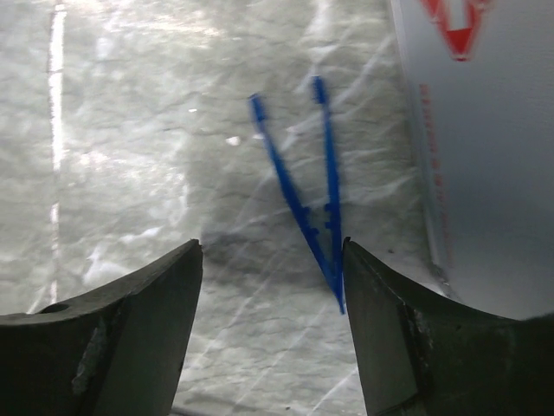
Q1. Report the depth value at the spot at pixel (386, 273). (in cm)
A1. Roughly 10.4 centimeters.

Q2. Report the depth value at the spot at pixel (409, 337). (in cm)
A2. Roughly 7.0 centimeters.

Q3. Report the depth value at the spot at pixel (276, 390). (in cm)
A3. Roughly 19.0 centimeters.

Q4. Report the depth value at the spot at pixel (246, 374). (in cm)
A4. Roughly 18.5 centimeters.

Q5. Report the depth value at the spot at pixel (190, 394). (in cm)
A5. Roughly 18.9 centimeters.

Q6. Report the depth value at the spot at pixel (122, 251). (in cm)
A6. Roughly 15.5 centimeters.

